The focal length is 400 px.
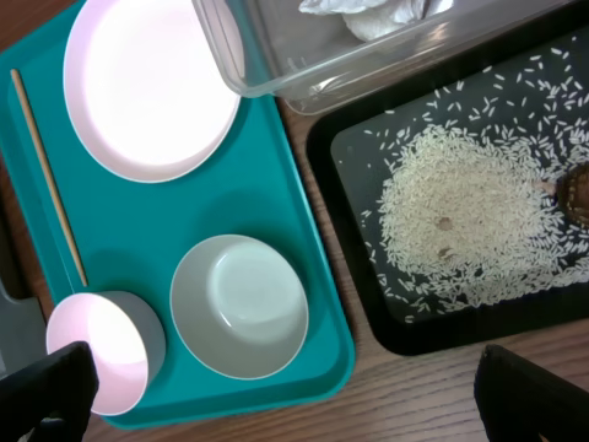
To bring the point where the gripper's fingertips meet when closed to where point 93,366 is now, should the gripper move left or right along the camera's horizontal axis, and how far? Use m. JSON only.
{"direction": "left", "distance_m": 0.046}

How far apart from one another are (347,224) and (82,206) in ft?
0.909

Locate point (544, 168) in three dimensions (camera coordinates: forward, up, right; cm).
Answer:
(28.4, 3.7, 17.6)

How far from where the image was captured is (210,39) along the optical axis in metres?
0.240

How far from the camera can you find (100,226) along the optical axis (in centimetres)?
40.5

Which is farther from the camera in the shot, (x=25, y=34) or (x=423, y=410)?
(x=25, y=34)

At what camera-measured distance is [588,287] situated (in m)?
0.285

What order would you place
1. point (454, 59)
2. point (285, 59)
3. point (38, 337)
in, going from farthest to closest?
point (38, 337)
point (285, 59)
point (454, 59)

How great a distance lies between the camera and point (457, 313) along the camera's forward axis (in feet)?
1.032

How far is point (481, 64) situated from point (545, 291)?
0.171 metres

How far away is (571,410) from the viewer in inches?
2.59

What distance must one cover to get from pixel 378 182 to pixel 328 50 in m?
0.112

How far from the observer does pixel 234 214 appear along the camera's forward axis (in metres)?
0.359

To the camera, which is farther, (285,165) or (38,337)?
(38,337)

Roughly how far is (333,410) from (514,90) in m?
0.300

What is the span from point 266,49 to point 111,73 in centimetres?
15.8

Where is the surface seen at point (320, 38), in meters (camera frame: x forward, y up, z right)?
(0.315, 0.144, 0.021)

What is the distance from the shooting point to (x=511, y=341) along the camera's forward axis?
30.9cm

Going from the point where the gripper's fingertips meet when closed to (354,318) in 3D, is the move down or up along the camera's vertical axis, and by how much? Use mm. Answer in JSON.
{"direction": "down", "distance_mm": 49}

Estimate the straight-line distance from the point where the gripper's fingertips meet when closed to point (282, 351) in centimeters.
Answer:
25.2

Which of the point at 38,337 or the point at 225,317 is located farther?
the point at 38,337

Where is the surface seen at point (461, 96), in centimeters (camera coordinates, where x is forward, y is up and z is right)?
(29.4, 9.1, 12.3)

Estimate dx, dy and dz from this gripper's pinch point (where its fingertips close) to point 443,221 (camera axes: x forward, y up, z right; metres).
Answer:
(0.212, 0.034, 0.117)

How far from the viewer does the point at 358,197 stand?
1.067 feet

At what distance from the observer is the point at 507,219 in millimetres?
294

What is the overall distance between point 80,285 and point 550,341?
1.444 feet

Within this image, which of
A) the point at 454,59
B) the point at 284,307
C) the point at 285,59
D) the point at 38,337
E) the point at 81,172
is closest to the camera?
the point at 454,59
